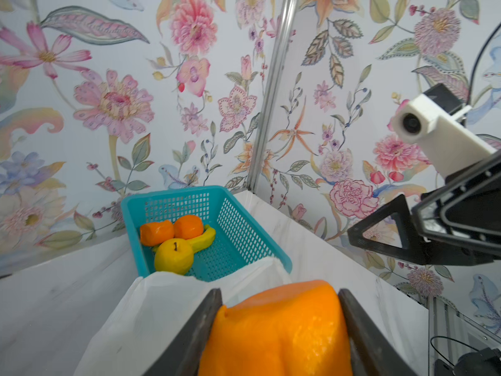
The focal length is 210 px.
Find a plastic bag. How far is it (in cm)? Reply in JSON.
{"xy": [164, 289], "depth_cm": 22.0}
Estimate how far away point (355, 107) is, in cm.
66.2
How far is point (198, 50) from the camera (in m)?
0.557
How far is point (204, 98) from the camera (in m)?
0.629
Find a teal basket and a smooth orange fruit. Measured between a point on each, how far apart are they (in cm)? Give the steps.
Teal basket: pixel (242, 244), depth: about 55.8 cm
Smooth orange fruit: pixel (281, 334), depth: about 6.9 cm
Difference across the image: about 14.7 cm
Depth difference = 55.8 - 6.9 = 48.9 cm
Straight-line distance = sqrt(difference across the image^2 + depth difference^2) = sqrt(14.7^2 + 48.9^2) = 51.1 cm
